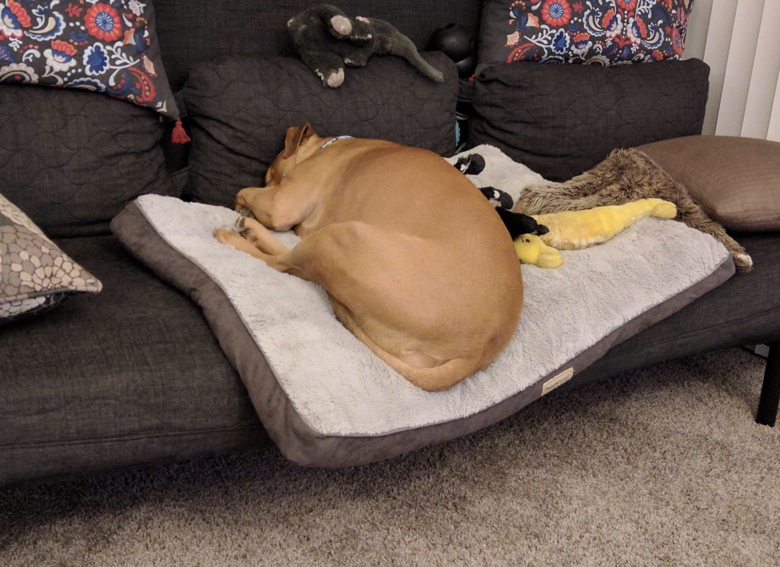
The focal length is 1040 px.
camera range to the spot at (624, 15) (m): 2.55
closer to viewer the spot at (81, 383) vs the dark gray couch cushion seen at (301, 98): spot at (81, 383)
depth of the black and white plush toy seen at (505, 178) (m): 2.30
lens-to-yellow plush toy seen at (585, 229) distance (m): 2.03
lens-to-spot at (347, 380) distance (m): 1.67
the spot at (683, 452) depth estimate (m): 2.09
